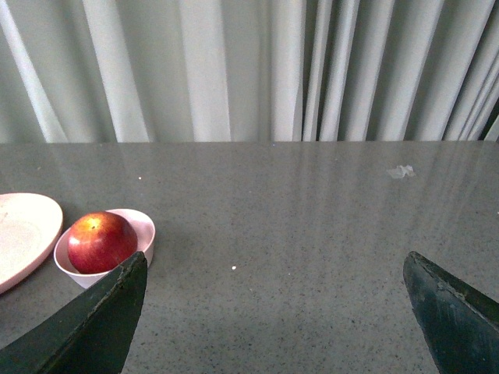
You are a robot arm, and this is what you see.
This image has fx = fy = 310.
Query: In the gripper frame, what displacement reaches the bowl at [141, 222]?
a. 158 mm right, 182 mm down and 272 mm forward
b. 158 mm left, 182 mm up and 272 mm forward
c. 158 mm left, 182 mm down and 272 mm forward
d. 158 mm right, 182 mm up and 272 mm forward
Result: c
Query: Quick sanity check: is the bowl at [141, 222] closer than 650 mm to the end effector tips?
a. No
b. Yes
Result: b
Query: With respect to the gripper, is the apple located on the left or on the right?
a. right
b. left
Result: b
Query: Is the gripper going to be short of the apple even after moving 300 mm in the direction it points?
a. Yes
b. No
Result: b
